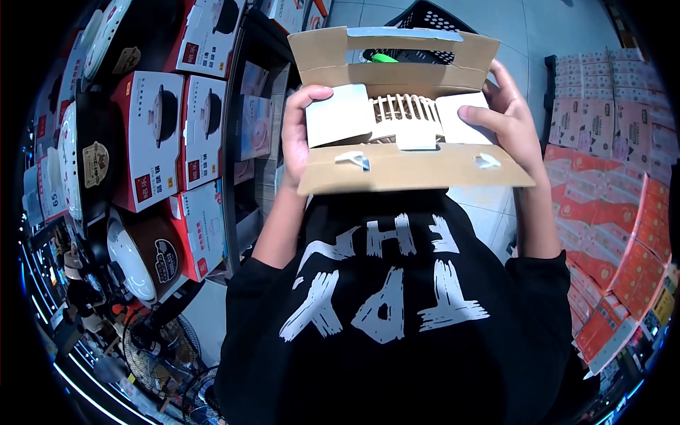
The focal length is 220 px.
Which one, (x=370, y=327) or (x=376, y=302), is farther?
(x=376, y=302)

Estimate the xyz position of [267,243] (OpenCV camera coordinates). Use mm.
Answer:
(-129, 44, 311)

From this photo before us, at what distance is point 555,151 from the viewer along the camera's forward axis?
3.078 feet

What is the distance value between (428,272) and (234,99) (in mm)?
563

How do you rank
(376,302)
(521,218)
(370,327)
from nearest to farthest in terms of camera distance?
1. (370,327)
2. (376,302)
3. (521,218)

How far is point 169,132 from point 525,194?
562 millimetres

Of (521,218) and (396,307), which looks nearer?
(396,307)

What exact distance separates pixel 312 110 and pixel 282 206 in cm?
14.3

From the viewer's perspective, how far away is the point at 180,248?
1.232 feet

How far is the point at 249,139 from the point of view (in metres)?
0.61

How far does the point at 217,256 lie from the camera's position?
49.5 cm

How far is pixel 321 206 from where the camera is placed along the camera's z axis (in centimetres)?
38.9

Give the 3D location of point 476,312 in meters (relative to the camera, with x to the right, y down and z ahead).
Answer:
(0.118, 0.094, 0.169)

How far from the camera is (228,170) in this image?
48.9cm

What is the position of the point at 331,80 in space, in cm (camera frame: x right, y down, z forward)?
(-2.1, -13.5, 19.0)

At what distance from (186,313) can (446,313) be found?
3.246 ft

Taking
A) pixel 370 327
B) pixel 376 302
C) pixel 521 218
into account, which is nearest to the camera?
pixel 370 327

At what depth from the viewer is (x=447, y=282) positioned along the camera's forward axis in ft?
0.67

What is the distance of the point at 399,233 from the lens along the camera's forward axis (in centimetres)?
28.8

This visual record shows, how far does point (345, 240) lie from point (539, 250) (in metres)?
0.29

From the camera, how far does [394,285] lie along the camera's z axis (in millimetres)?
216

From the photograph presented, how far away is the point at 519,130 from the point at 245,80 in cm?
78.1

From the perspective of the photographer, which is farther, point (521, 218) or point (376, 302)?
point (521, 218)
